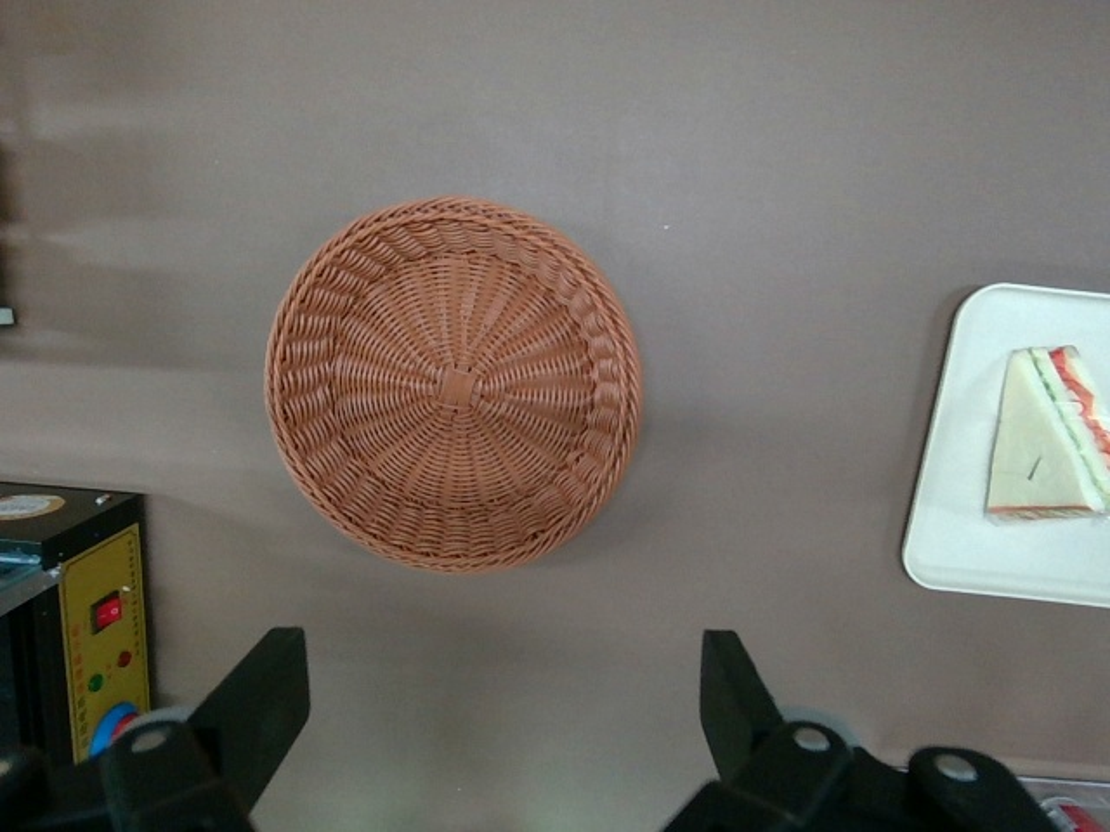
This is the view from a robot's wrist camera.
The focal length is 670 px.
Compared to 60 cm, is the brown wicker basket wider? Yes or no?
no
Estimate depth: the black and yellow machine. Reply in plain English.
Around 52.9 cm.
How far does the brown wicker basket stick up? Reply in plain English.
It stands 5.7 cm high.
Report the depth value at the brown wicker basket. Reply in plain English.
The brown wicker basket sits about 56.1 cm away.
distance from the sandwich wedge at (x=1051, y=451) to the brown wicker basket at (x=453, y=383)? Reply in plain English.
They're about 48.3 cm apart.
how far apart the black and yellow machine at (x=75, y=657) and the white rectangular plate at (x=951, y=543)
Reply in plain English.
Looks like 73.2 cm.
